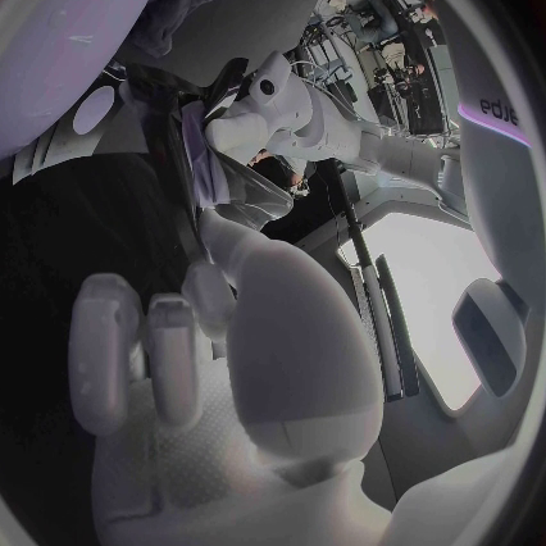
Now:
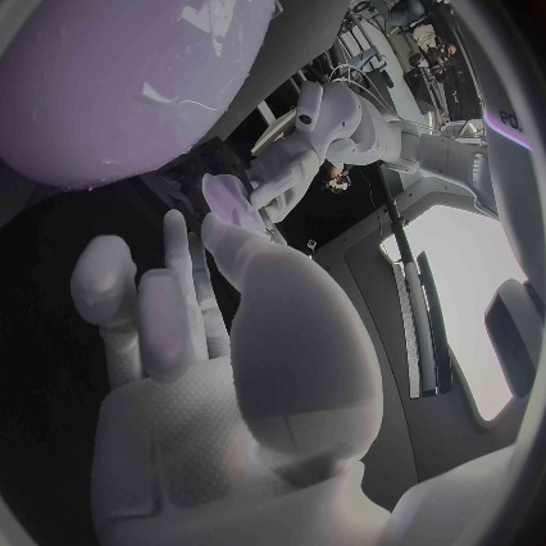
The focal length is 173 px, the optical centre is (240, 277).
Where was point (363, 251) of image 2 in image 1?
[321, 257]
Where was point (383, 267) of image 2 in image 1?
[341, 271]
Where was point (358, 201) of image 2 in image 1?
[316, 208]
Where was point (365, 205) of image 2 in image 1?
[324, 212]
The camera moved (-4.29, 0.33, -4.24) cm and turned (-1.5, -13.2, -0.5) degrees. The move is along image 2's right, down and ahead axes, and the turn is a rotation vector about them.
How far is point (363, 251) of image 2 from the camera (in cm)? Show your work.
In image 1: (321, 257)
Lens distortion: too large to triangulate
Depth by eye ≈ 200.5 cm
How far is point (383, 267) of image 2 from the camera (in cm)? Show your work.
In image 1: (341, 271)
Lens distortion: too large to triangulate
Depth by eye ≈ 162.9 cm
